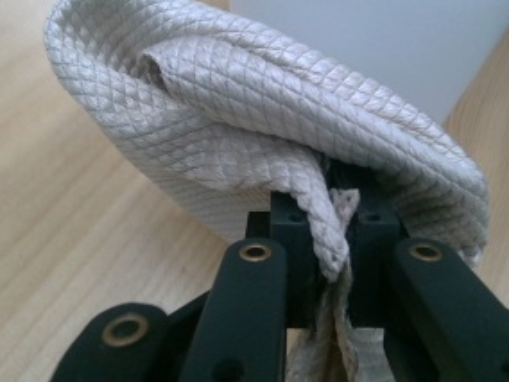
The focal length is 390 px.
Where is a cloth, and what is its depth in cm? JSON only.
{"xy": [223, 104], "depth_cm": 8.6}
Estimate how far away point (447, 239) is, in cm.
10.4
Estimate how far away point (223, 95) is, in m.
0.085
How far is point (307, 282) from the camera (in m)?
0.080
